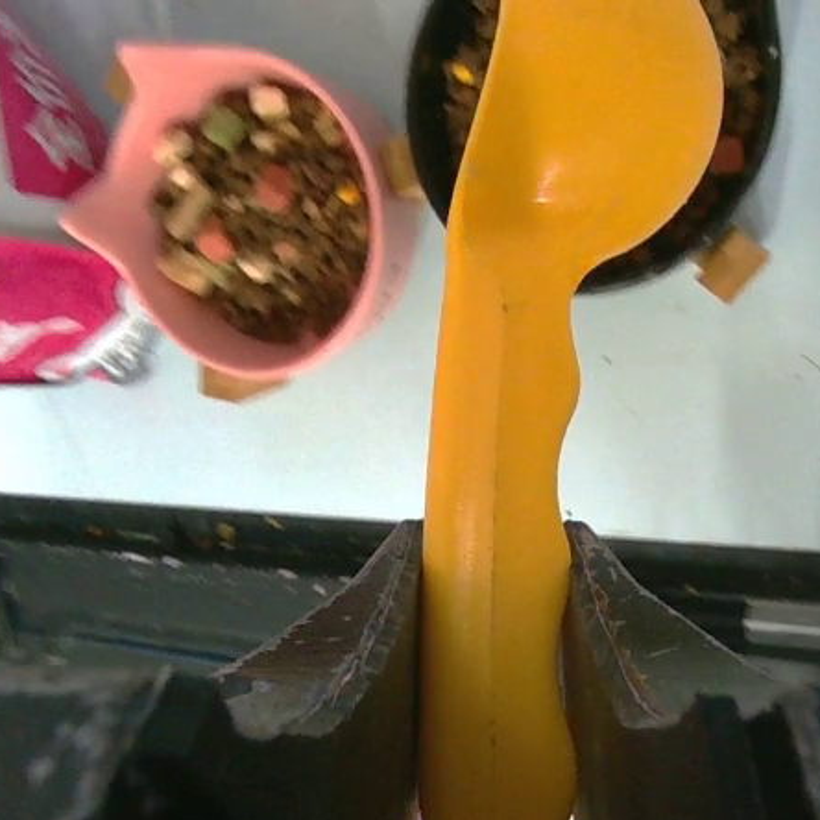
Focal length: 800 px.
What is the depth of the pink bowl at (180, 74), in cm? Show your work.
Physical span ~ 13.2 cm
Opposite edges: (106, 166), (406, 267)
Span in the image = sqrt((406 - 106)**2 + (267 - 166)**2) = 317 px
Distance = focal length * physical span / span in the image = 800 * 13.2 / 317 = 33.3 cm
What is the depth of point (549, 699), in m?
0.106
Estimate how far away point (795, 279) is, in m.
0.306
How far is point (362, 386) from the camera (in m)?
0.381
